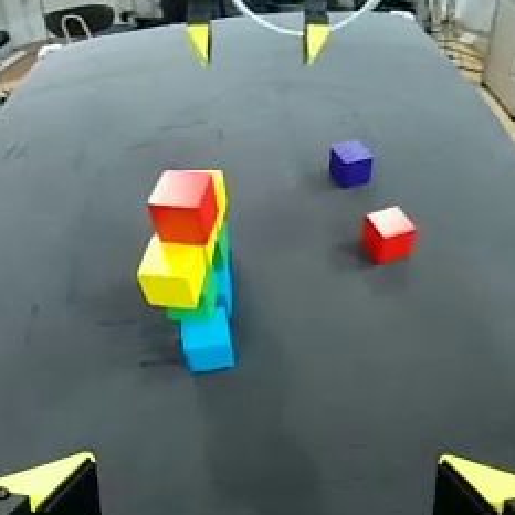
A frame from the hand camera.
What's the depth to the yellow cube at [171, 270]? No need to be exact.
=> about 10 inches
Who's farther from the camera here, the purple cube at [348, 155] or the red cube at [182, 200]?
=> the purple cube
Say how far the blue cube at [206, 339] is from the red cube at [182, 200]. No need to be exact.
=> about 4 inches
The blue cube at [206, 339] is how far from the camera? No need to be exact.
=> about 12 inches
